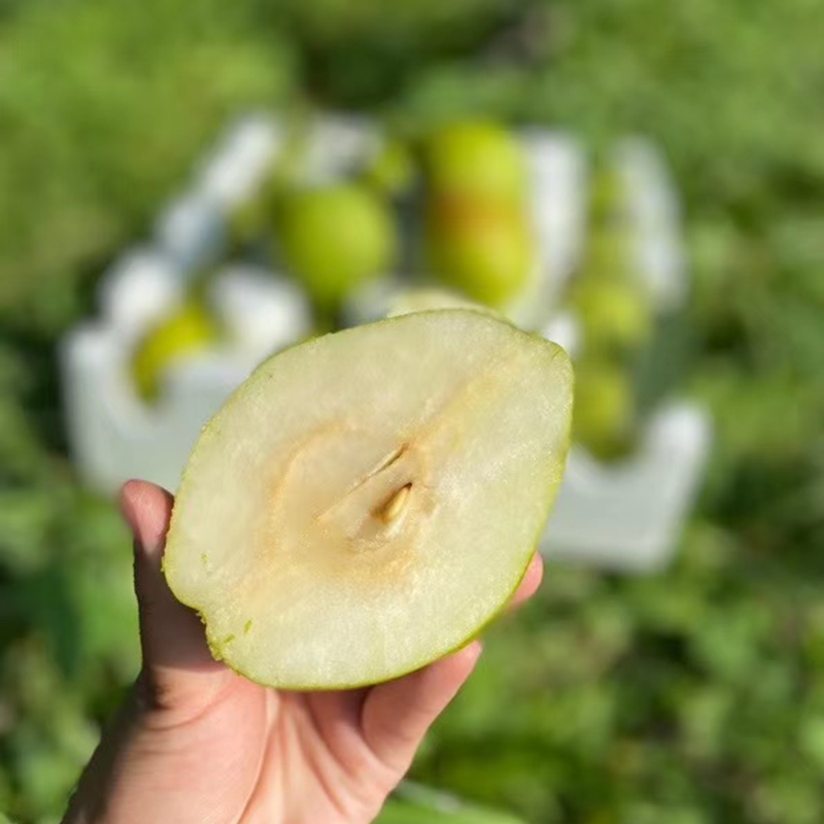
### does the camera sit more than 0.25 m from the halved pear at 372,498
Yes.

### How far apart, point to point, are the white plastic crate at 278,316 and the halved pear at 372,498? I need it in m.
About 0.399 m.

### What distance separates the white plastic crate from the camera? I need it in m.
About 0.842 m.

### From the camera, how far is the spot at pixel 650,457? I need it in m.
About 0.810 m.

### camera to the spot at pixel 495,186 distance pls
I need it in m.
About 0.868 m.

